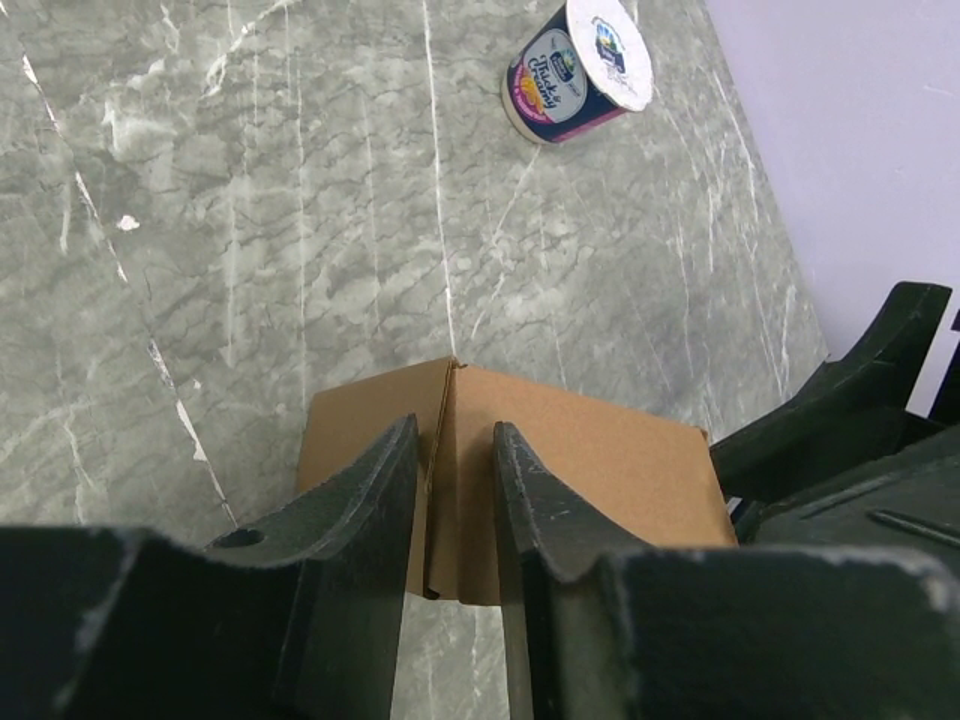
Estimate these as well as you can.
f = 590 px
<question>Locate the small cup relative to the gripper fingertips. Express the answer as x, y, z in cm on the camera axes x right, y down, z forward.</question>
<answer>(5.9, -16.7, 15.1)</answer>
